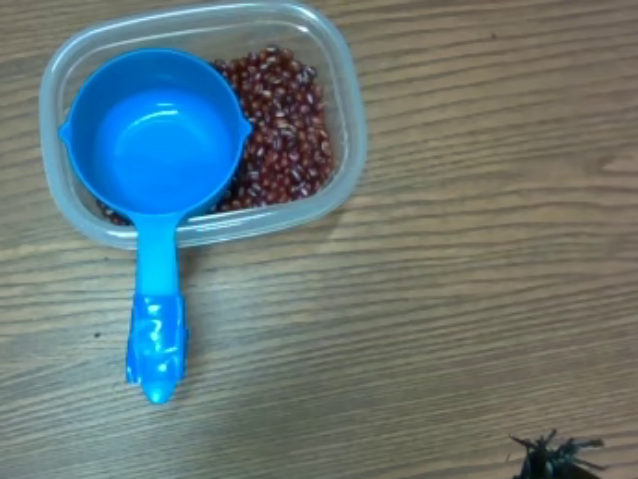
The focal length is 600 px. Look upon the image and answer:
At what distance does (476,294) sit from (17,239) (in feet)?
0.92

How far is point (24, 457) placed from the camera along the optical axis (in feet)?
1.05

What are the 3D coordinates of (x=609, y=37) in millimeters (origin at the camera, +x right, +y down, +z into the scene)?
(184, -129, 422)

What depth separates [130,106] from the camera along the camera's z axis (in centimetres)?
31.9

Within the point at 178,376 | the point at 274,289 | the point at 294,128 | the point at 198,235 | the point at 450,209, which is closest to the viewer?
the point at 178,376

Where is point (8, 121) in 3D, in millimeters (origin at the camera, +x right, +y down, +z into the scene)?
(-191, -74, 348)

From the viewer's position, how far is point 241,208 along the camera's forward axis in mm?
305

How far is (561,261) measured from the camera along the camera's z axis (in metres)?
0.39

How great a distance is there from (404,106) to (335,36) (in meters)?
0.10

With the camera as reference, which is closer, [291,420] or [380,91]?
[291,420]

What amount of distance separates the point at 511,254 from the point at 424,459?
135mm

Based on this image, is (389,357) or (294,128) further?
(389,357)

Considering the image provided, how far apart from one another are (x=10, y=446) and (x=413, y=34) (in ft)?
1.16

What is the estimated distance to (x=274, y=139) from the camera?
325 mm

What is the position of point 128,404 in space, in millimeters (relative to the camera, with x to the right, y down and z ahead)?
(-111, 96, 335)

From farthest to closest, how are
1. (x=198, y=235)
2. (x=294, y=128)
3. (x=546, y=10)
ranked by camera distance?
1. (x=546, y=10)
2. (x=294, y=128)
3. (x=198, y=235)

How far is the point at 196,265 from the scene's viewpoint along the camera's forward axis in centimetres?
35.4

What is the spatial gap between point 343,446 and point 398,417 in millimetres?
37

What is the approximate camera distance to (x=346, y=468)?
0.35 m

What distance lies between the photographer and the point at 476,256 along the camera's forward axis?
38.4 centimetres

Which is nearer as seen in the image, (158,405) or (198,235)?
(198,235)

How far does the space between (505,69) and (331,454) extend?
0.26 metres

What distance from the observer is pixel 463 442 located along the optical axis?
36.5 cm
